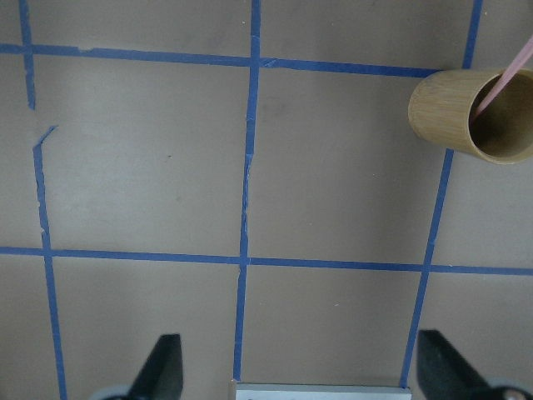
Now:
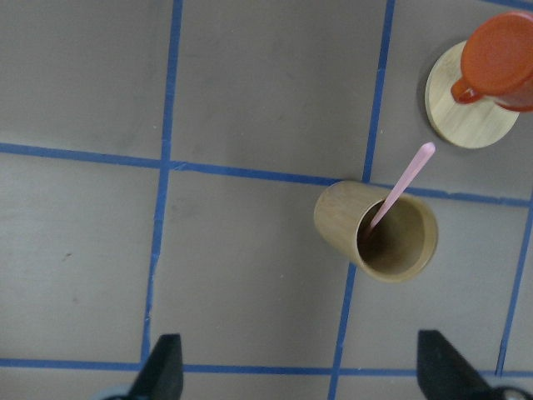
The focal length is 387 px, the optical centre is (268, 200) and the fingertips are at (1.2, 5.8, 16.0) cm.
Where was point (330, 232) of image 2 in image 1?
[431, 122]
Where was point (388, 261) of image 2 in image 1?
[496, 147]
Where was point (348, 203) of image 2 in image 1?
[455, 85]
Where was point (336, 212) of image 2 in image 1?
[439, 98]
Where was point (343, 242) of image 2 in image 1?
[450, 127]
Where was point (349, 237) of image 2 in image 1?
[460, 118]
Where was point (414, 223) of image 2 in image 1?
[530, 104]
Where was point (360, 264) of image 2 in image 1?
[469, 147]
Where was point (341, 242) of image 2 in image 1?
[448, 127]
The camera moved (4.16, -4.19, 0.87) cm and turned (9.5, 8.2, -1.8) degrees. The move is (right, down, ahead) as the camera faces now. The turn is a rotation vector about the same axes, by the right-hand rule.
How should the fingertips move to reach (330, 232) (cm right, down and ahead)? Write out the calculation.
Same point in image 1: (431, 122)
Lens distortion: small
With the camera's turn undone = (431, 122) rotated by (-9.5, -8.2, 1.8) degrees = (368, 193)
Shift in y = 193 - 232 = -39 px
Pixels from centre = 193 - 200 = -7 px
Depth = (focal length * move down - pixels from centre * move ahead) / shift = (387 * (-4.19) - (-7) * 0.87) / (-39) = (-1621.53 - (-6.09)) / (-39) = -1615.44 / (-39) = 41.4 cm
Right of the camera = (x - centre x) * depth / focal length = (330 - 268) * 41.4 / 387 = 6.6 cm
Down from the camera = (y - centre y) * depth / focal length = (232 - 200) * 41.4 / 387 = 3.4 cm
Offset = (right, down, depth) - fingertips = (6.6, 3.4, 41.4) - (1.2, 5.8, 16.0) = (5.4, -2.4, 25.4) cm
If I closed now, would that point be between the fingertips? no
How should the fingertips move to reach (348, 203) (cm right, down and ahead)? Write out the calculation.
Same point in image 1: (455, 85)
Lens distortion: small
With the camera's turn undone = (455, 85) rotated by (-9.5, -8.2, 1.8) degrees = (388, 161)
Shift in y = 161 - 203 = -42 px
Pixels from centre = 161 - 200 = -39 px
Depth = (focal length * move down - pixels from centre * move ahead) / shift = (387 * (-4.19) - (-39) * 0.87) / (-42) = (-1621.53 - (-33.93)) / (-42) = -1587.6 / (-42) = 37.8 cm
Right of the camera = (x - centre x) * depth / focal length = (348 - 268) * 37.8 / 387 = 7.8 cm
Down from the camera = (y - centre y) * depth / focal length = (203 - 200) * 37.8 / 387 = 0.3 cm
Offset = (right, down, depth) - fingertips = (7.8, 0.3, 37.8) - (1.2, 5.8, 16.0) = (6.6, -5.5, 21.8) cm
If I closed now, would that point be between the fingertips? no
